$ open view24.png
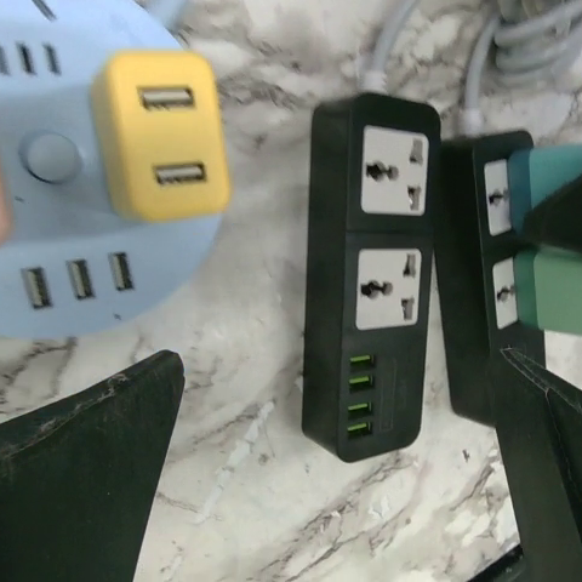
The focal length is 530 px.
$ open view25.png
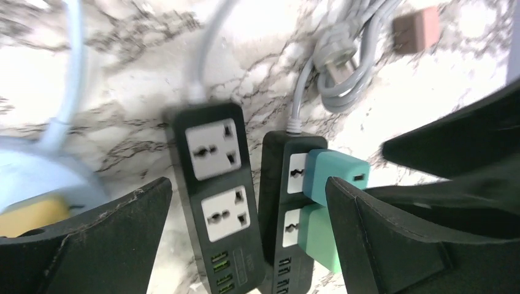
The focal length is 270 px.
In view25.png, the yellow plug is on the left.
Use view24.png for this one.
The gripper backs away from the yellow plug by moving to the right.
